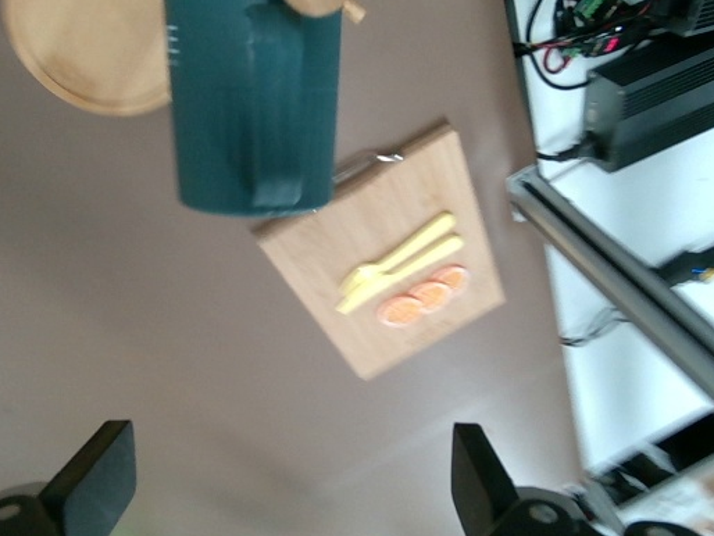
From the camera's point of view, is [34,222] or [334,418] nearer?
[34,222]

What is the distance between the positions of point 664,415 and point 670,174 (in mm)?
952

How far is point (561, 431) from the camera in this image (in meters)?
1.28

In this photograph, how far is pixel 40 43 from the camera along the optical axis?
14.69 inches

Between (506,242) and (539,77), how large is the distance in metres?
0.23

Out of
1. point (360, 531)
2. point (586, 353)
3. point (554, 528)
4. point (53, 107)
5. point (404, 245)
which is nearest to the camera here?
point (554, 528)

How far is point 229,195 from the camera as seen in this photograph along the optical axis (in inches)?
7.56

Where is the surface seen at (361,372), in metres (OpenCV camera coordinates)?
(0.006, 0.152, 0.793)

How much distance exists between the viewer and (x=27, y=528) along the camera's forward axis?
9.8 centimetres

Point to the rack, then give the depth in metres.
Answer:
(74,36), 0.379 metres

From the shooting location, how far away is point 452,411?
39.90 inches

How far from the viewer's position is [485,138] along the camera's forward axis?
24.02 inches

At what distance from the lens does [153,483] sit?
0.80 m

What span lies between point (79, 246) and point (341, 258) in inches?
10.89

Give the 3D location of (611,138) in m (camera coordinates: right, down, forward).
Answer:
(0.290, -0.149, 0.624)

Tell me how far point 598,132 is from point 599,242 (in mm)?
147

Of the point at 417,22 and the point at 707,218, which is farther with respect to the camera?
the point at 707,218

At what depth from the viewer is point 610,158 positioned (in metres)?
0.64

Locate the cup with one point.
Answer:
[254,106]
